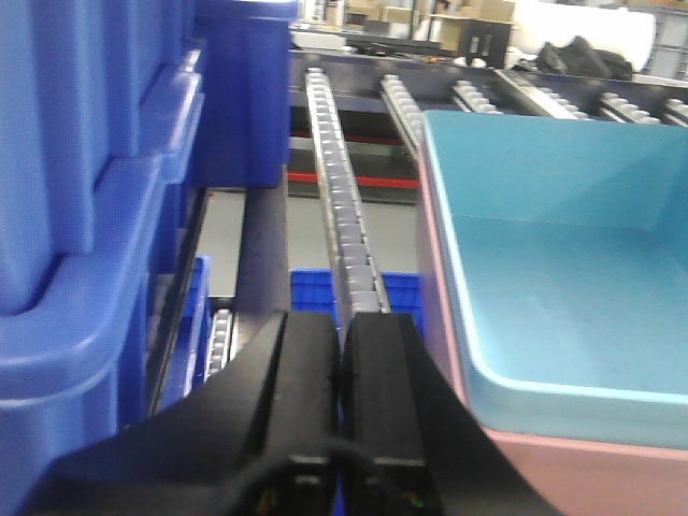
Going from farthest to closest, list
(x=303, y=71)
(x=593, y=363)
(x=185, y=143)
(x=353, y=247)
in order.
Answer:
(x=303, y=71)
(x=353, y=247)
(x=593, y=363)
(x=185, y=143)

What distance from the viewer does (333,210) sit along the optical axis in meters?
0.573

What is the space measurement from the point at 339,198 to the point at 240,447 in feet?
1.757

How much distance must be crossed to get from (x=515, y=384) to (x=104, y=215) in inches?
6.67

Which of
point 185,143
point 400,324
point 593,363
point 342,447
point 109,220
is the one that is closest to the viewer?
point 342,447

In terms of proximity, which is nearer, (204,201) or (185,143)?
(185,143)

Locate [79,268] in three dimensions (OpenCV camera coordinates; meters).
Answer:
(-0.077, 0.010, 0.162)

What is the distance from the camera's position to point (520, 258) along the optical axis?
1.526 feet

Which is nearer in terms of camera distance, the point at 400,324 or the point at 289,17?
the point at 400,324

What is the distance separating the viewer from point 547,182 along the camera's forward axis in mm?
496

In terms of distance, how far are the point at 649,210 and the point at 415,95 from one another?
73.9cm

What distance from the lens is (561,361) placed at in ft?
1.191

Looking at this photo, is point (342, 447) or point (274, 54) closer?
point (342, 447)

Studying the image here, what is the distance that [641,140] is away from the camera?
48.0cm

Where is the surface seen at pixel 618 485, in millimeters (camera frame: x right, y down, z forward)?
(128, 112, 239)

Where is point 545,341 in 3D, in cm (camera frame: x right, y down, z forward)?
(15.2, 7.6, 37.8)

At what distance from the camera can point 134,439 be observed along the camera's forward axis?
0.227 ft

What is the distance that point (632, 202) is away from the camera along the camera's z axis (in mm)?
505

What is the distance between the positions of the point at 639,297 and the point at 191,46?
40.5 centimetres

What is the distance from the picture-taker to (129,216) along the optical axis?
0.613ft

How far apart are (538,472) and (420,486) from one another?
0.203 metres

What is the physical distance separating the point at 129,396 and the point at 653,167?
477mm

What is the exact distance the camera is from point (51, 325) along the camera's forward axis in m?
0.148
